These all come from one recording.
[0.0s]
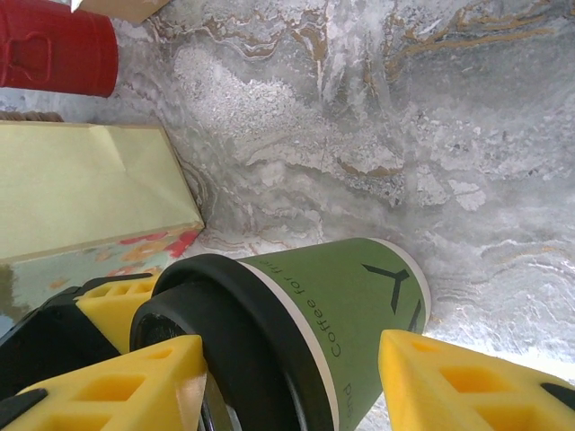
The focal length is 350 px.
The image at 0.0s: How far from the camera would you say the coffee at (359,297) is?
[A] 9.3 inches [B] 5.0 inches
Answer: [B]
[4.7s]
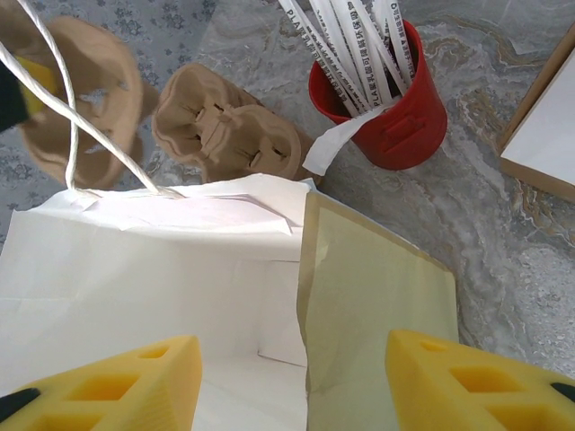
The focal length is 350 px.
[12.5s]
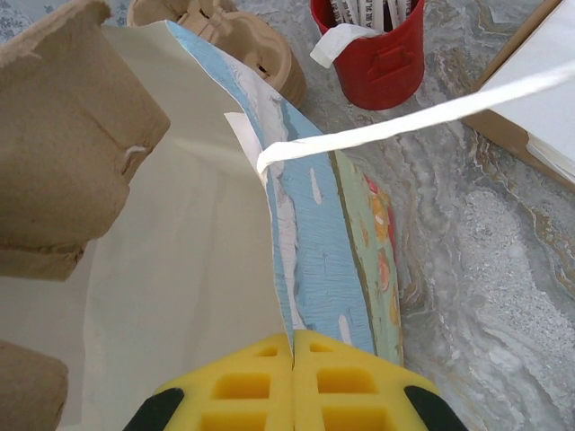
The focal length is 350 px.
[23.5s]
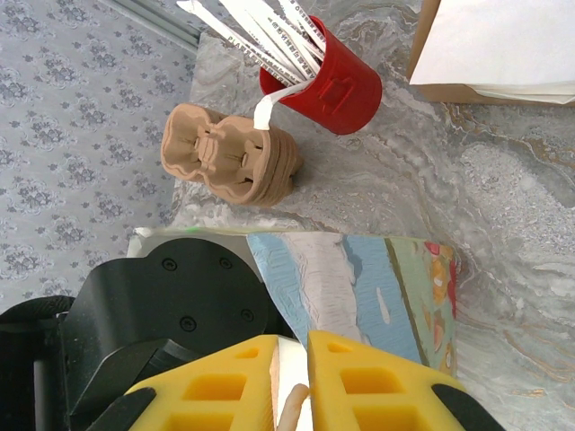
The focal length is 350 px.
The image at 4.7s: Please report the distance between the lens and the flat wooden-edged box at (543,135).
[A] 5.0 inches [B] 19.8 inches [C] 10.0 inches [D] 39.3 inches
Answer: [C]
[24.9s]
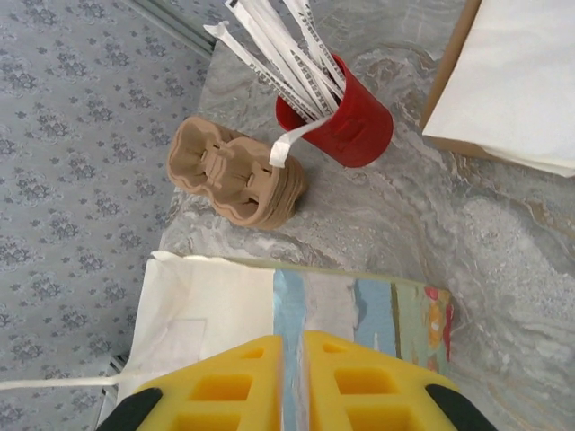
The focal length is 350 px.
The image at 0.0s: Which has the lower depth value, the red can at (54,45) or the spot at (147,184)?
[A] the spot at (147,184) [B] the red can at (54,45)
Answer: [A]
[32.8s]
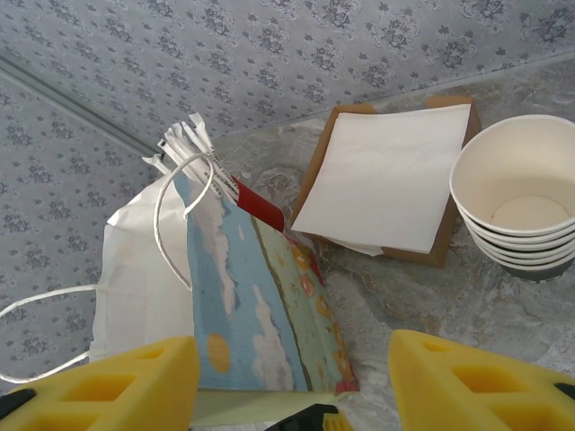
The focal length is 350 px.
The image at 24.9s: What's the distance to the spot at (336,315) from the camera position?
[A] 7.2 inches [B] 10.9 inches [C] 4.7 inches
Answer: [A]
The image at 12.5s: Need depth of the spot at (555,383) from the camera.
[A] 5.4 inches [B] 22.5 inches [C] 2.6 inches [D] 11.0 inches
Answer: [D]
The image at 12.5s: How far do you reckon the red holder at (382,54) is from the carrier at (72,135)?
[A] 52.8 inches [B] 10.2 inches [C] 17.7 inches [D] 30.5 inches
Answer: [B]
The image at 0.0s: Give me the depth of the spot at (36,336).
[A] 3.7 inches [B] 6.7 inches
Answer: [B]
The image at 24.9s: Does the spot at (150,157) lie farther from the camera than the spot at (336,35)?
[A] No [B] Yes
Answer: [B]
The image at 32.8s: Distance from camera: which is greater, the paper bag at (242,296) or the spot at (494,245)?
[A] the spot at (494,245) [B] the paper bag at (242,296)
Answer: [B]
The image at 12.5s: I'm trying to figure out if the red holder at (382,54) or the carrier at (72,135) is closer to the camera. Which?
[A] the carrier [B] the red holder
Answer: [A]
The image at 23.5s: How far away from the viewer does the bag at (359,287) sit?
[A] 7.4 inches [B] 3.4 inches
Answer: [A]
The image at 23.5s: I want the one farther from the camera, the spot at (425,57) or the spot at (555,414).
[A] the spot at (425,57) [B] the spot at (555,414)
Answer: [A]
